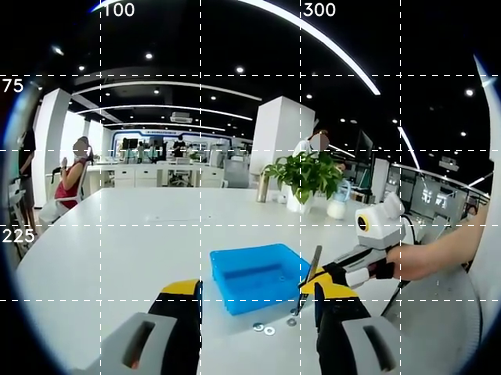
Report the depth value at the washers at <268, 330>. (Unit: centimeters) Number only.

18.8

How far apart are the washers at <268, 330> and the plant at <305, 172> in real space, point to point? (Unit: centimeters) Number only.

64.1

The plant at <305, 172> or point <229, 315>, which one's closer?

point <229, 315>

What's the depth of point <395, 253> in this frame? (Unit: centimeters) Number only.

16.7

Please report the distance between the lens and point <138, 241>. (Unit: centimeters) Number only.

33.9

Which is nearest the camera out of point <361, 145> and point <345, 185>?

point <345, 185>

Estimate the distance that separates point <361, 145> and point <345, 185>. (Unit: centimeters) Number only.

118.5

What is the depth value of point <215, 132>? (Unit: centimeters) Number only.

486.2

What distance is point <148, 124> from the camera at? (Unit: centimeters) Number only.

403.4

